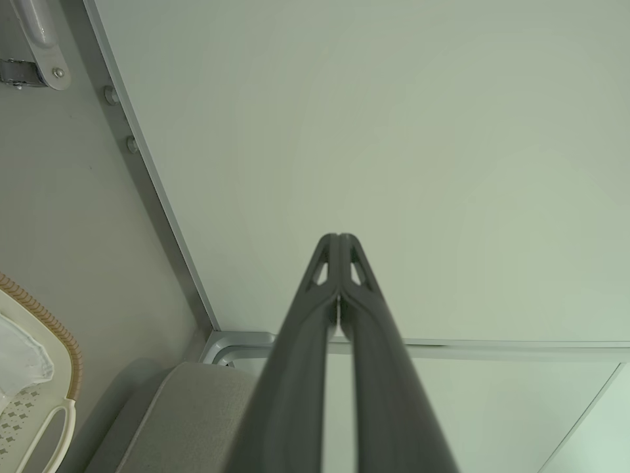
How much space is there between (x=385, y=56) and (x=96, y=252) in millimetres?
618

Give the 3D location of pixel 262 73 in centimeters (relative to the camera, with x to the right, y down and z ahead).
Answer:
(-8.5, -26.9, 52.3)

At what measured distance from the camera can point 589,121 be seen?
1.540 ft

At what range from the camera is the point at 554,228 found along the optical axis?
582 millimetres

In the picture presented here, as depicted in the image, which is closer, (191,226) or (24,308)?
(24,308)

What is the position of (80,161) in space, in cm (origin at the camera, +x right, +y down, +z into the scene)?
(-41.7, -13.4, 57.5)

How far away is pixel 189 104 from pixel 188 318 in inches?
23.06

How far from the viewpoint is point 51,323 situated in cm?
36.8

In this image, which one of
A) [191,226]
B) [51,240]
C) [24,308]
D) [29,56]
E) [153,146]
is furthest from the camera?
[191,226]

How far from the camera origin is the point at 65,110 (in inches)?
21.48

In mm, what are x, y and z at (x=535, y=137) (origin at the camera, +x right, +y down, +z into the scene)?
(362, -162, 500)

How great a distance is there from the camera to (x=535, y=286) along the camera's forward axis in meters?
0.667

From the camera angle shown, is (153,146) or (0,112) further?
(153,146)

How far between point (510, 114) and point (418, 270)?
35.4cm

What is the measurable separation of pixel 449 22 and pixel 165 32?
440 millimetres

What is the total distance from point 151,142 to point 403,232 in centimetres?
52.7

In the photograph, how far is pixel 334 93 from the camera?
0.524 m

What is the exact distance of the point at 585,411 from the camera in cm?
86.7

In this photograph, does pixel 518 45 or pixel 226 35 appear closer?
pixel 518 45

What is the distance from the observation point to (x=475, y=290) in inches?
27.64

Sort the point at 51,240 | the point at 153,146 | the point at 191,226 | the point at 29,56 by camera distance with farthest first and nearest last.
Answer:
1. the point at 191,226
2. the point at 153,146
3. the point at 51,240
4. the point at 29,56

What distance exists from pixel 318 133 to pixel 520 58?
329mm

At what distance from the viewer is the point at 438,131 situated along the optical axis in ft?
1.729
